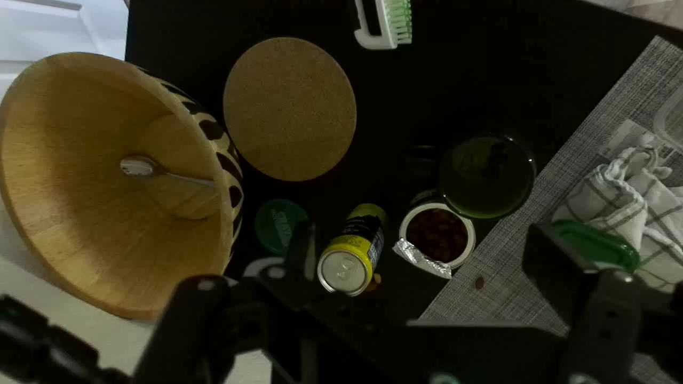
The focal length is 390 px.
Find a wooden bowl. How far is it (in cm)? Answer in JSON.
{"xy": [80, 240], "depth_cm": 52.3}
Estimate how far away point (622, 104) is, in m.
0.418
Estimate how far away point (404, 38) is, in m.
0.434
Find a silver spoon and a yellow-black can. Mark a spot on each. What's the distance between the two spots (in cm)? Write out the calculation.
Silver spoon: pixel (138, 166), depth: about 56.8 cm
Yellow-black can: pixel (354, 250), depth: about 38.9 cm
Offset across the image: about 32.4 cm
Depth offset = 56.8 - 38.9 = 17.9 cm
Total distance = sqrt(offset across the image^2 + depth offset^2) = sqrt(32.4^2 + 17.9^2) = 37.0 cm
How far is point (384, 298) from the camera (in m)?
0.562
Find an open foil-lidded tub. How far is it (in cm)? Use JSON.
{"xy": [438, 234], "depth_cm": 46.6}
